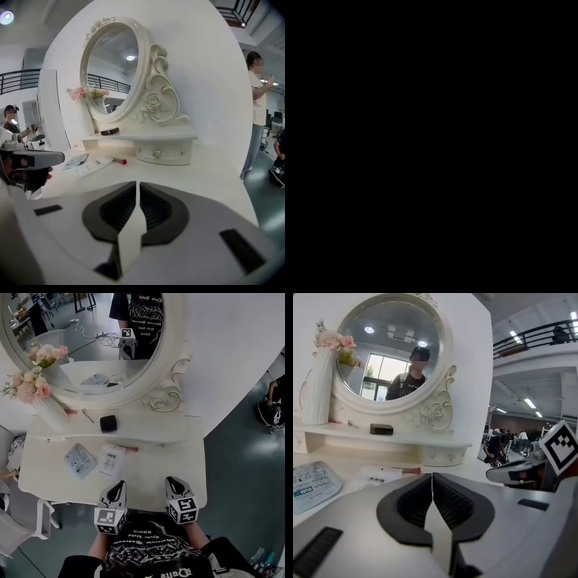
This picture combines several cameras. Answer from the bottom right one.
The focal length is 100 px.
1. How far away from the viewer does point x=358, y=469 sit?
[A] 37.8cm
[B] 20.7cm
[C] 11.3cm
[B]
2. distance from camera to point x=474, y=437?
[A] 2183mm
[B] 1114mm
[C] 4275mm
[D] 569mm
[D]
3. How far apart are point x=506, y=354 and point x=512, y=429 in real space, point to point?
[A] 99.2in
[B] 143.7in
[B]
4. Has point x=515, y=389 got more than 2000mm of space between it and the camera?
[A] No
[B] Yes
[B]
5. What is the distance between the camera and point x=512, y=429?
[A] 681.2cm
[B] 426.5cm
[B]
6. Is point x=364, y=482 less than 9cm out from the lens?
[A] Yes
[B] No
[B]
